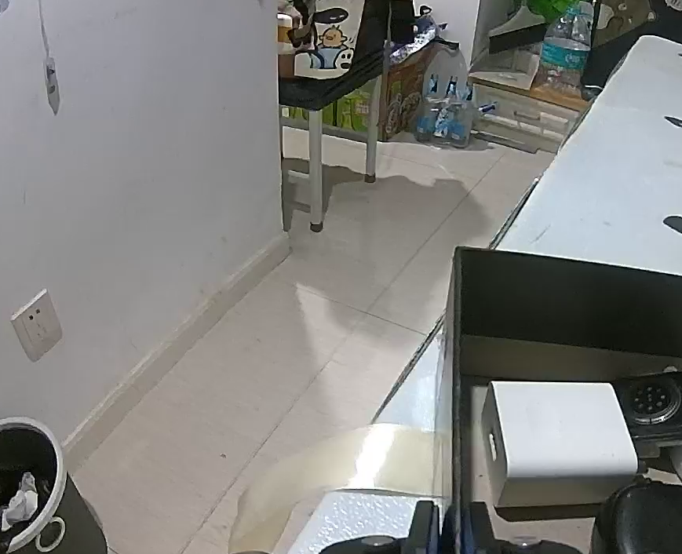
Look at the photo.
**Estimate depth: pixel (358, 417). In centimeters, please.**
116.3 centimeters

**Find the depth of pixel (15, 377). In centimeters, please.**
88.2 centimeters

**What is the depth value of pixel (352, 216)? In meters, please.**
1.742 meters

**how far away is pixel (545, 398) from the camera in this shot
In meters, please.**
0.205 meters

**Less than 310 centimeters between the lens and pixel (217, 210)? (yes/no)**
yes

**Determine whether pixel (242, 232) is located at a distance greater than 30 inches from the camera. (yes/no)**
yes

